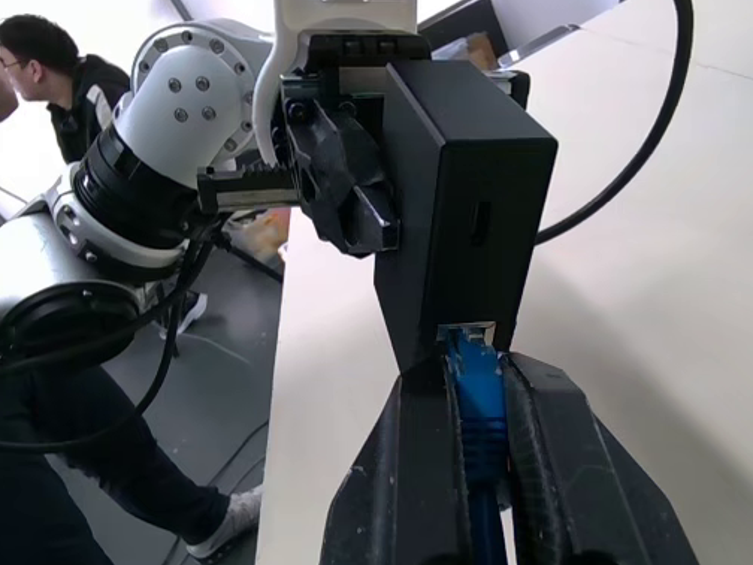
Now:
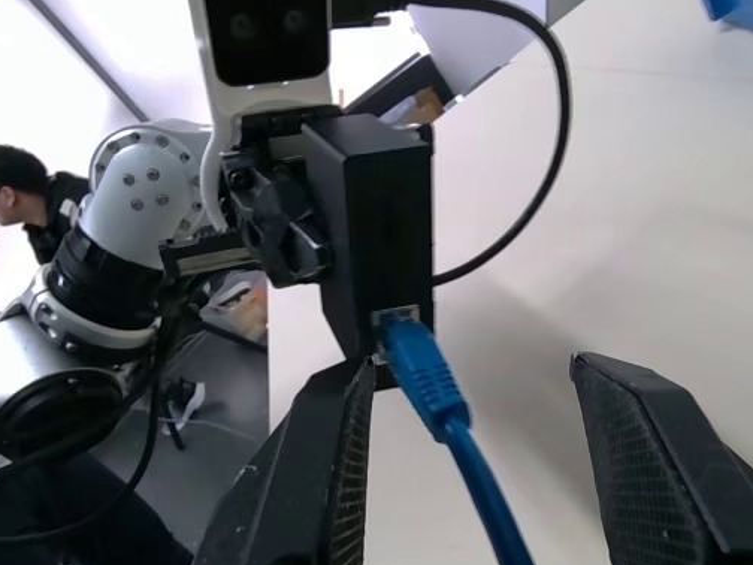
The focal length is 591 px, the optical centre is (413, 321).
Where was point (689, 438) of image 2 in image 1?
on the gripper
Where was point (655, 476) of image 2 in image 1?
on the gripper
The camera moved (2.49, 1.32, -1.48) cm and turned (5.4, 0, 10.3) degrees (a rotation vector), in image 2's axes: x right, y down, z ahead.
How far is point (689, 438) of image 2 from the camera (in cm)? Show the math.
Match in image 1: it moves with the camera, so can't triangulate
Depth by eye: about 6.8 cm
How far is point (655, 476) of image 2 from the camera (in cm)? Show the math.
Match in image 1: it moves with the camera, so can't triangulate
Depth by eye: about 6.8 cm
